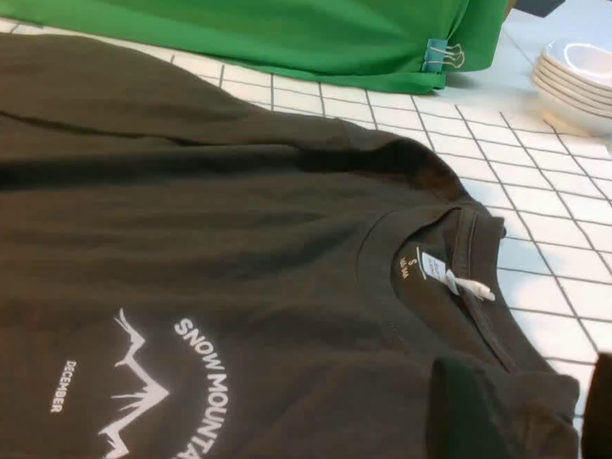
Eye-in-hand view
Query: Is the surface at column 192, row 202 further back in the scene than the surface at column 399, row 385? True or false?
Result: True
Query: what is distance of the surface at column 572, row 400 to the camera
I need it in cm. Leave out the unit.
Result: 30.5
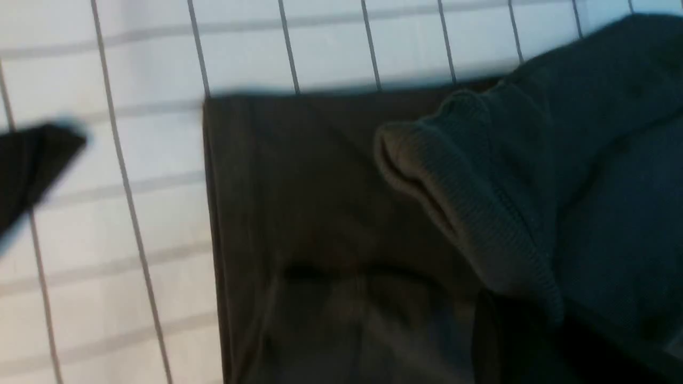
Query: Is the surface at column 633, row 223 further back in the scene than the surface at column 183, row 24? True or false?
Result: True
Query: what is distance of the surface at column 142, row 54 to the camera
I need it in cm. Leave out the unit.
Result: 23.5
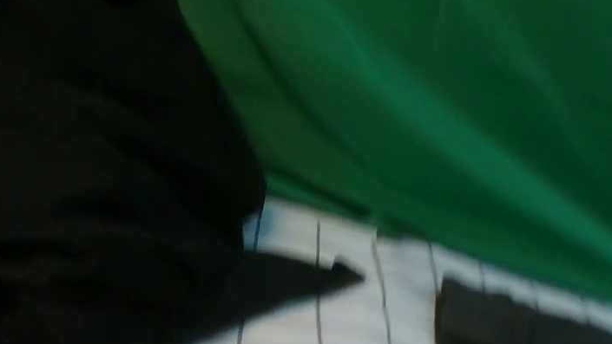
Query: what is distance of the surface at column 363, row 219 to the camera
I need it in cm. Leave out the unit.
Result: 67.3
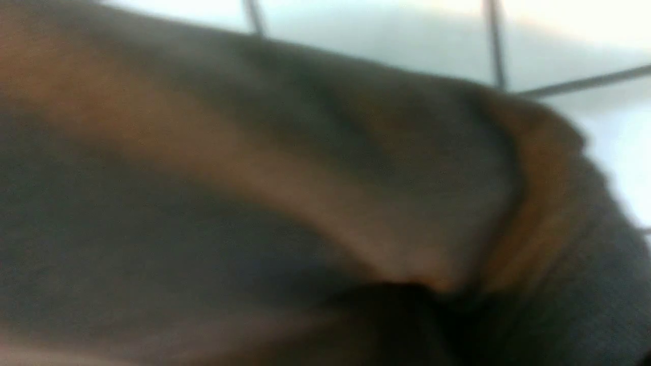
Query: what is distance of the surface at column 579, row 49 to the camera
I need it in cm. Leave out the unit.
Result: 8.7
